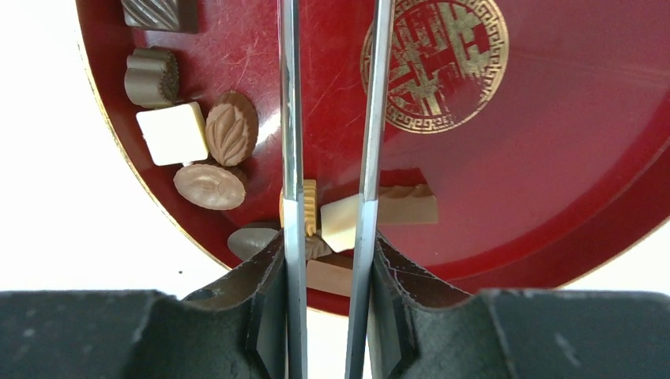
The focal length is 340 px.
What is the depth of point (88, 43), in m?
0.14
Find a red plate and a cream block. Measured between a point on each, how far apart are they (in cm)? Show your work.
Red plate: pixel (538, 74), depth ≈ 16.7 cm
Cream block: pixel (171, 125), depth ≈ 15.8 cm
Offset in the image plane ≈ 17.9 cm
Depth offset = 16.7 - 15.8 = 0.9 cm
Total distance = √(offset in the image plane² + depth offset²) = √(17.9² + 0.9²) = 17.9 cm
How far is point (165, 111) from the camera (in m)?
0.15
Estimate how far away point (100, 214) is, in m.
0.20
